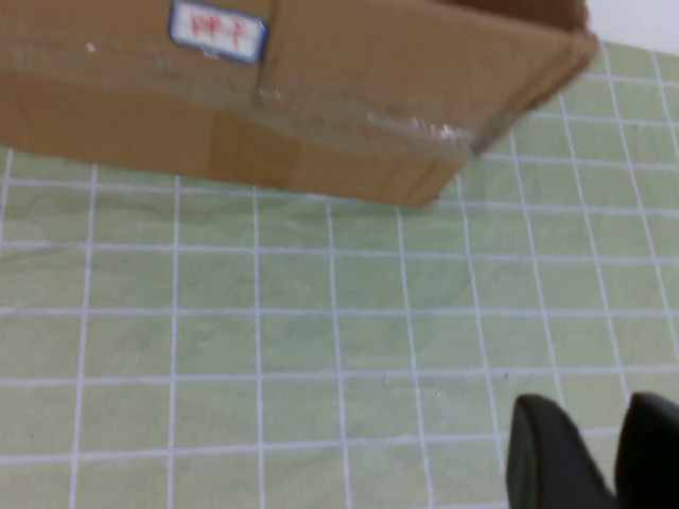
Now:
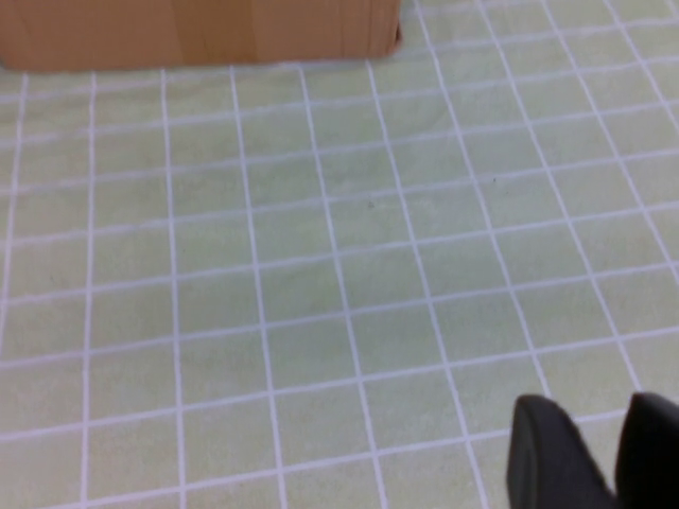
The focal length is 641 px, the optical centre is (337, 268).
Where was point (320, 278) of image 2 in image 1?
[326, 473]
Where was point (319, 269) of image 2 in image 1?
[326, 462]
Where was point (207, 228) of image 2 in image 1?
[211, 393]
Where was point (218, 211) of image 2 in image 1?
[225, 372]
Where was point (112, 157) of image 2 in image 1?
[112, 284]
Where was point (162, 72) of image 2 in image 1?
[176, 180]
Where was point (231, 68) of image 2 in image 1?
[254, 189]
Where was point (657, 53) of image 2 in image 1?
[669, 251]
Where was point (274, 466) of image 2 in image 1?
out of view
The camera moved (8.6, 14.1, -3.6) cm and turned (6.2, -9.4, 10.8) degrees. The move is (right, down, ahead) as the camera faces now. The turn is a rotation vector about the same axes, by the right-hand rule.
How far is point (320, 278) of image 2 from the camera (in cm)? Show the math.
In image 1: (326, 473)
Lens distortion: small
Corrected for the turn = (326, 473) rotated by (-6.2, 9.4, -10.8) degrees = (481, 544)
Parallax in y = 544 - 278 = 266 px
Pixels from centre = 544 - 268 = 276 px
Depth = (focal length * move down - pixels from centre * move ahead) / parallax = (641 * 14.1 - 276 * (-3.6)) / 266 = (9038.1 - (-993.6)) / 266 = 10031.7 / 266 = 37.7 cm
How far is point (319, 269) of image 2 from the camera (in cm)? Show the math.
In image 1: (326, 462)
Lens distortion: small
Corrected for the turn = (326, 462) rotated by (-6.2, 9.4, -10.8) degrees = (479, 532)
Parallax in y = 532 - 269 = 263 px
Pixels from centre = 532 - 268 = 264 px
Depth = (focal length * move down - pixels from centre * move ahead) / parallax = (641 * 14.1 - 264 * (-3.6)) / 263 = (9038.1 - (-950.4)) / 263 = 9988.5 / 263 = 38.0 cm
